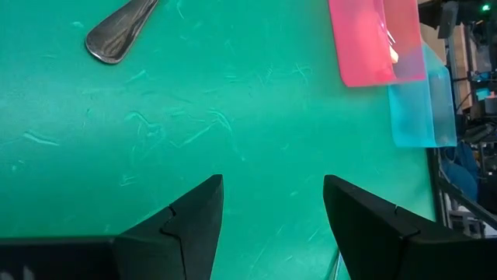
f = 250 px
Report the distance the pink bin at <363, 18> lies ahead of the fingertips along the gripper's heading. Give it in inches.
Close to 10 in.
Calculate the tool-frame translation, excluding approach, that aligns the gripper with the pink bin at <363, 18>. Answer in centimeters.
Shift 13 cm to the right and 9 cm up.
